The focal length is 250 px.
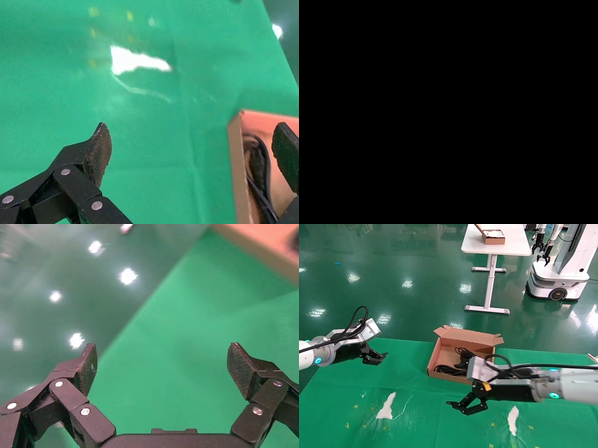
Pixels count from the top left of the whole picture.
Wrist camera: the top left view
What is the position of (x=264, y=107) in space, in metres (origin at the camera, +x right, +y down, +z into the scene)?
(0.207, -0.008, 0.430)

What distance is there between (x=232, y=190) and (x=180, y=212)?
83 mm

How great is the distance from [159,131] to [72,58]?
178 millimetres

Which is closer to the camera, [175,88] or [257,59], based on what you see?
[175,88]

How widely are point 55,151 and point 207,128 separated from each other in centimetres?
21.7

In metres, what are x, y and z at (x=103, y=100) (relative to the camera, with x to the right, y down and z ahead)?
(-0.065, -0.016, 0.374)

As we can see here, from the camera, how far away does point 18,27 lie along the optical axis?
1.347ft

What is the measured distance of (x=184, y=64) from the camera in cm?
44.3

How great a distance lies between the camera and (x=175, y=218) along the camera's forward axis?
1.015 feet

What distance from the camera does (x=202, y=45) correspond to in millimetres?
475

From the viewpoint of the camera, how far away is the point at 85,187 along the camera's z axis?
9.2cm

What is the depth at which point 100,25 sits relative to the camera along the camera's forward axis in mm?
448

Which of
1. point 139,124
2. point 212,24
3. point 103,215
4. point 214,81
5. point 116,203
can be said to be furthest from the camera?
point 212,24

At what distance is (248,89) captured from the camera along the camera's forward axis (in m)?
0.443

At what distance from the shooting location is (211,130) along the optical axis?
384 mm

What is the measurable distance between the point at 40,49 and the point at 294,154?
1.269 ft

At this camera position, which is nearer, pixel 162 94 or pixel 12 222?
pixel 12 222
